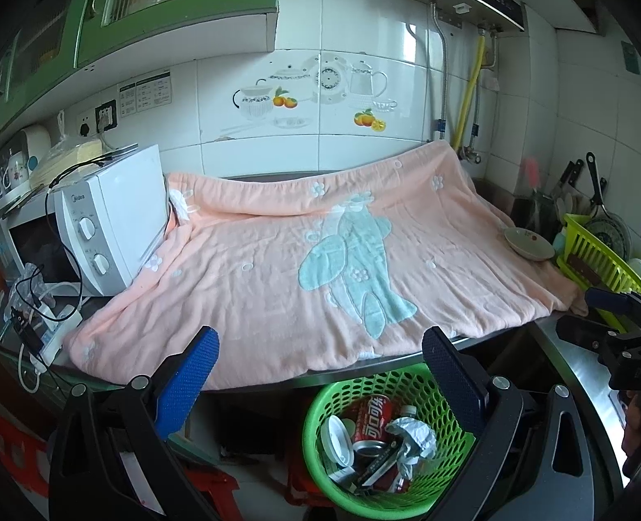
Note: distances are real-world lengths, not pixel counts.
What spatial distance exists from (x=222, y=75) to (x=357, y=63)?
36.4 centimetres

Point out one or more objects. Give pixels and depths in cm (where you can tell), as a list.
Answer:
- yellow-green dish rack (598, 254)
- green mesh basket (309, 438)
- pink blanket (257, 287): 44.7 cm
- white cup lid (337, 440): 31.5 cm
- bowl (528, 244): 58.0 cm
- white microwave (113, 222): 33.9 cm

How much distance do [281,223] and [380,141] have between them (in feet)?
1.241

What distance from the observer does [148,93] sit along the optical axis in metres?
0.455

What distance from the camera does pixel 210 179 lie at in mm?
613

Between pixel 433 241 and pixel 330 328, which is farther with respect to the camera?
pixel 433 241

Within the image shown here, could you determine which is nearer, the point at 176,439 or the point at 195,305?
the point at 195,305

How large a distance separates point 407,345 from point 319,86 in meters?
0.638

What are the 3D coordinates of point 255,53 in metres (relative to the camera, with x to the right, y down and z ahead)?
(-0.168, -0.531, 0.473)

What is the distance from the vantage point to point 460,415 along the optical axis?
0.220 ft

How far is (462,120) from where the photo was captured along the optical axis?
621mm

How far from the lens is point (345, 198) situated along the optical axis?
0.680 metres

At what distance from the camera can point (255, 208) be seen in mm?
650

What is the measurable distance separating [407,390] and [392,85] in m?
0.766

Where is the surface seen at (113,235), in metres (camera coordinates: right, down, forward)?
(-0.370, -0.043, 0.338)

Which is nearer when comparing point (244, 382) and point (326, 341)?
point (244, 382)

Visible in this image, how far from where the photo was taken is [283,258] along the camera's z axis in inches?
20.78

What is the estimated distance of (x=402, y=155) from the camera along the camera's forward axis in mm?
674
